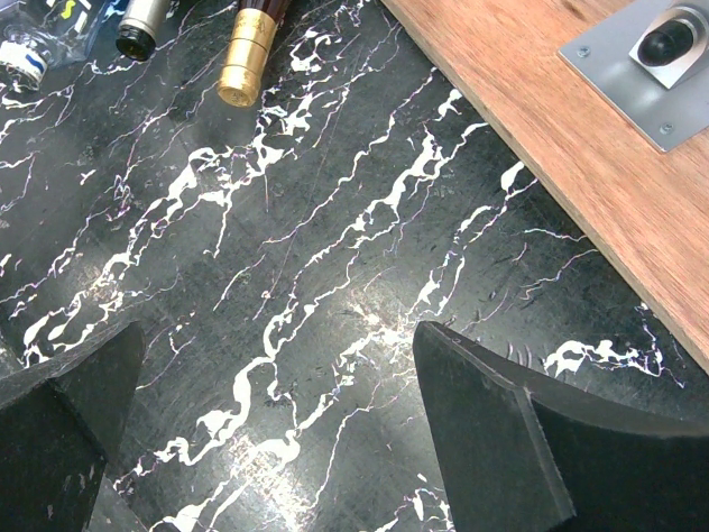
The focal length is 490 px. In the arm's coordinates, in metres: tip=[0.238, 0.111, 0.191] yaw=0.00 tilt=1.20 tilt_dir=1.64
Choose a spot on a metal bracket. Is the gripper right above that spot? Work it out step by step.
Metal bracket: at (670, 113)
Where the gripper would land: (324, 382)
Error right in the image ≈ 0.231 m
Error up in the image ≈ 0.161 m
Image right, in the arm's axes = (cos(yaw), sin(yaw)) = (cos(0.00), sin(0.00)) = (1.000, 0.000)
Image up, in the arm's axes = (-sin(yaw), cos(yaw)) = (0.000, 1.000)
Move = error right × image right + error up × image up = 0.231 × (1.000, 0.000) + 0.161 × (0.000, 1.000) = (0.231, 0.161) m
New position = tip + move = (0.238, 0.111) + (0.231, 0.161) = (0.469, 0.272) m
Length of the move = √(0.231² + 0.161²) = 0.282 m
Lined up (within 0.02 m)? 0.282 ≥ 0.02, so no
